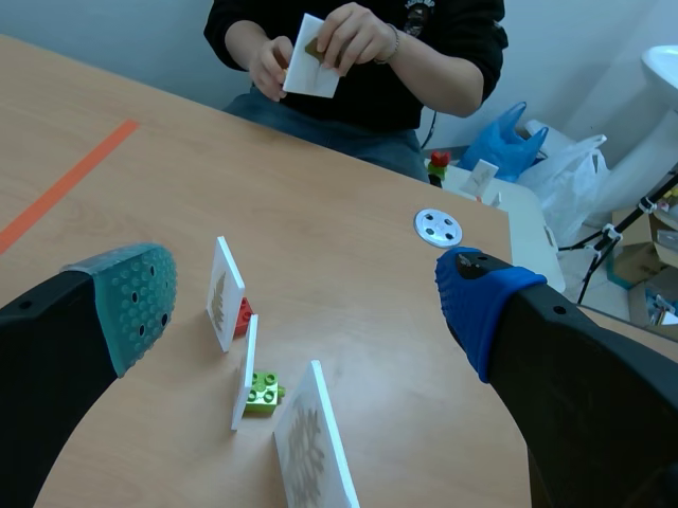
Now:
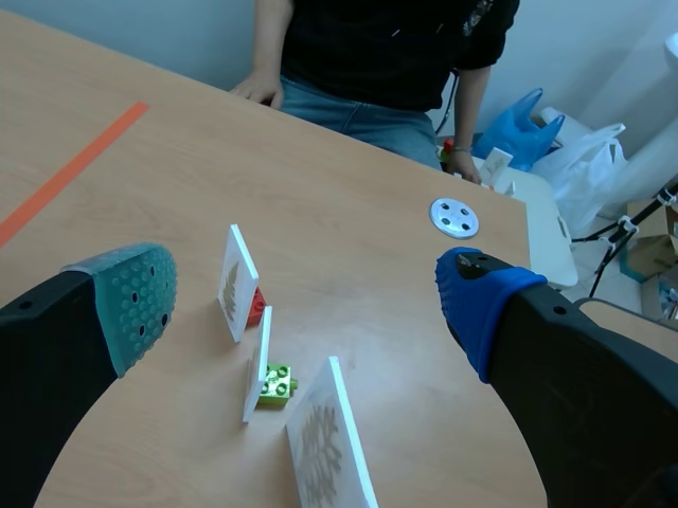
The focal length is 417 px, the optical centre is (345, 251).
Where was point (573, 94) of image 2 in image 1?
[556, 107]
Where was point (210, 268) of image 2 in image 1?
[199, 280]
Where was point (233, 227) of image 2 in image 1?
[220, 238]
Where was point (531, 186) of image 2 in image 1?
[517, 197]
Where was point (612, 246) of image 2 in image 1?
[598, 253]
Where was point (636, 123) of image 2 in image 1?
[616, 134]
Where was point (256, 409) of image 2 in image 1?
[244, 416]
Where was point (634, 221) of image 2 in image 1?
[617, 229]
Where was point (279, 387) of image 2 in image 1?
[266, 395]
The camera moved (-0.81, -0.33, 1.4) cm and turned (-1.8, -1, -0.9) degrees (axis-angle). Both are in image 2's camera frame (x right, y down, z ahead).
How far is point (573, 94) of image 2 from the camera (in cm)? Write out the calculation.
Match in image 1: (556, 107)
Lens distortion: small
With the camera's turn undone = (556, 107) rotated by (1.8, 1, 0.9) degrees = (570, 94)
Disparity in x = 570 - 573 = -3 px, too small to triangulate
Estimated depth ~ 221.6 cm
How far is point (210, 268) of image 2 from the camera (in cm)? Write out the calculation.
Match in image 1: (199, 280)
Lens distortion: small
With the camera's turn undone = (199, 280) rotated by (1.8, 1, 0.9) degrees = (207, 265)
Disparity in x = 207 - 210 = -3 px, too small to triangulate
Estimated depth ~ 45.7 cm
